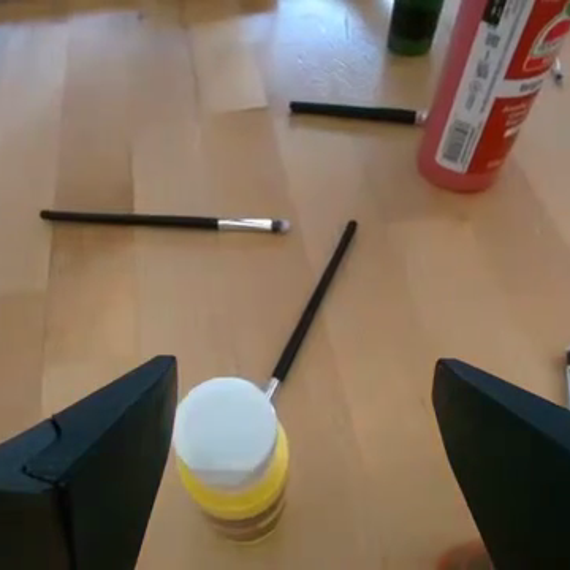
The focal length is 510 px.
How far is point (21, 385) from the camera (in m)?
0.243
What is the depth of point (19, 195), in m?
0.310
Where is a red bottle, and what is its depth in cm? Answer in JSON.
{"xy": [510, 32], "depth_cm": 22.0}
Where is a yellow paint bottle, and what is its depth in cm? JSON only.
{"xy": [231, 453], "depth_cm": 12.6}
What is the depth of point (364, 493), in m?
0.213
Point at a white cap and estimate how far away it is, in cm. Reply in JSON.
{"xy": [225, 417], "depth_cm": 13.1}
